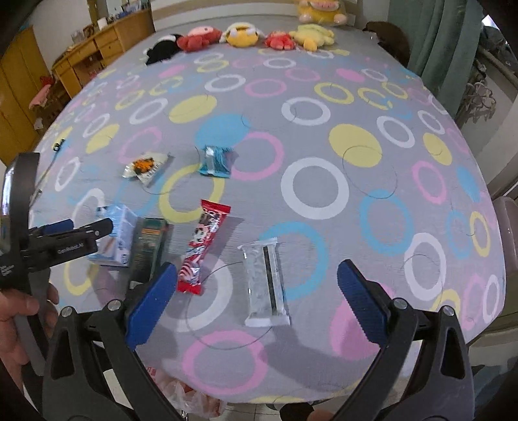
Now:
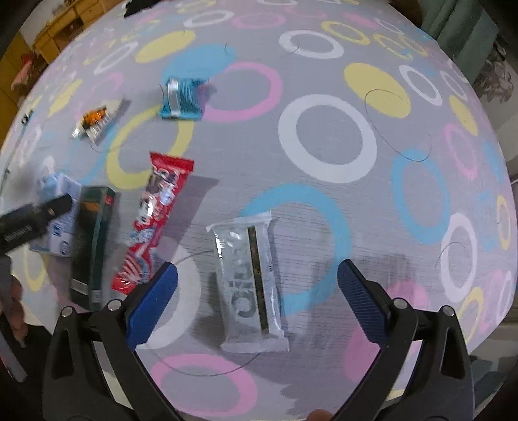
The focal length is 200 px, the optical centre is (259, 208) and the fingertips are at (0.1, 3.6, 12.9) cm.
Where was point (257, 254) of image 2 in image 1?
[268, 262]
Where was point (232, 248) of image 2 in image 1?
[253, 258]
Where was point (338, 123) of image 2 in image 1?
[321, 178]
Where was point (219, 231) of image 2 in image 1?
[245, 248]
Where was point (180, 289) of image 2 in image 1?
[218, 286]
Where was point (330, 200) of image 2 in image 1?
[314, 230]
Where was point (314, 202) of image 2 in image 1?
[304, 232]
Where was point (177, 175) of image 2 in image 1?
[220, 215]
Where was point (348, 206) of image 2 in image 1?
[327, 233]
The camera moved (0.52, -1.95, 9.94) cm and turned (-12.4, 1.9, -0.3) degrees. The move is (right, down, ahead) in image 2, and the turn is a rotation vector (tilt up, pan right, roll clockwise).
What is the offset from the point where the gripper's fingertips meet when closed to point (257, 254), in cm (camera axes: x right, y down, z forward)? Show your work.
In image 1: (268, 262)
Lens distortion: small
Corrected for the turn = (268, 262) rotated by (12.4, -1.9, 0.3) degrees = (261, 217)
Parallax in y = 217 - 254 = -37 px
Pixels from centre = 217 - 208 = 9 px
Depth = (focal length * move down - pixels from centre * move ahead) / parallax = (200 * (-1.95) - 9 * 9.94) / (-37) = (-390 - 89.46) / (-37) = -479.46 / (-37) = 13.0 cm
Right of the camera = (x - centre x) * depth / focal length = (257 - 259) * 13.0 / 200 = -0.1 cm
Down from the camera = (y - centre y) * depth / focal length = (254 - 208) * 13.0 / 200 = 3.0 cm
From the fingertips = (right, down, depth) - fingertips = (-0.1, 3.0, 13.0) - (0.1, 3.6, 12.9) = (-0.2, -0.6, 0.1) cm
Between the fingers? yes
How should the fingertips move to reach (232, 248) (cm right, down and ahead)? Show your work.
In image 1: (253, 258)
Lens distortion: small
Corrected for the turn = (253, 258) rotated by (12.4, -1.9, 0.3) degrees = (246, 214)
Parallax in y = 214 - 248 = -34 px
Pixels from centre = 214 - 208 = 6 px
Depth = (focal length * move down - pixels from centre * move ahead) / parallax = (200 * (-1.95) - 6 * 9.94) / (-34) = (-390 - 59.64) / (-34) = -449.64 / (-34) = 13.2 cm
Right of the camera = (x - centre x) * depth / focal length = (232 - 259) * 13.2 / 200 = -1.8 cm
Down from the camera = (y - centre y) * depth / focal length = (248 - 208) * 13.2 / 200 = 2.6 cm
From the fingertips = (right, down, depth) - fingertips = (-1.8, 2.6, 13.2) - (0.1, 3.6, 12.9) = (-1.9, -1.0, 0.3) cm
Between the fingers? maybe
